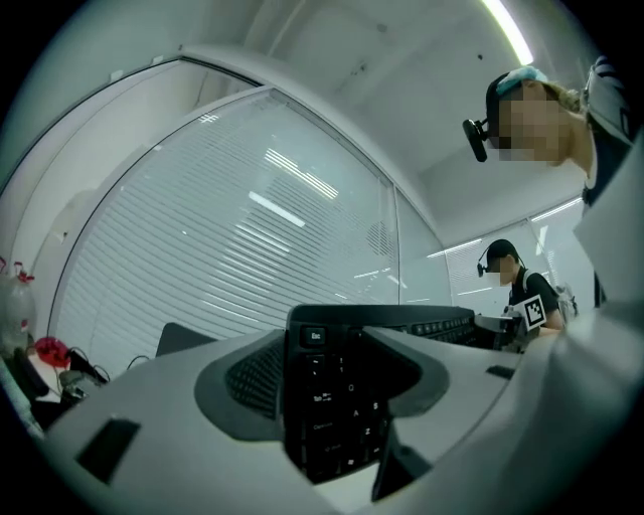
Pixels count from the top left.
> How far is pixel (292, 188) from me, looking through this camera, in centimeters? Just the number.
58.6
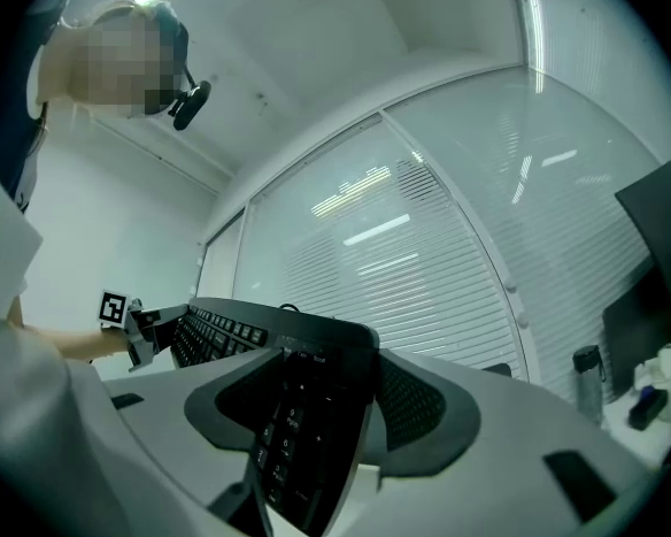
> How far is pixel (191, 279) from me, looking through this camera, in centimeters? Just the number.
156.8
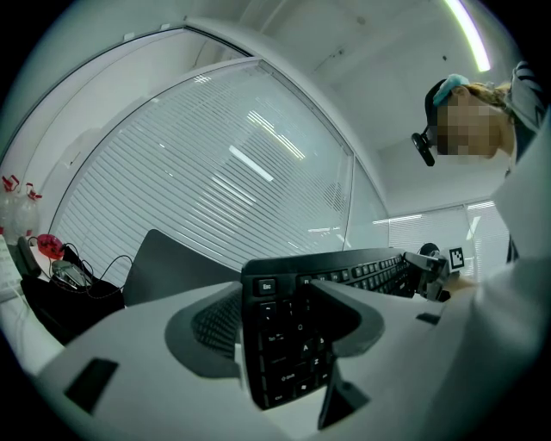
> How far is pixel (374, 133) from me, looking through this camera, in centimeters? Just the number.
180.5
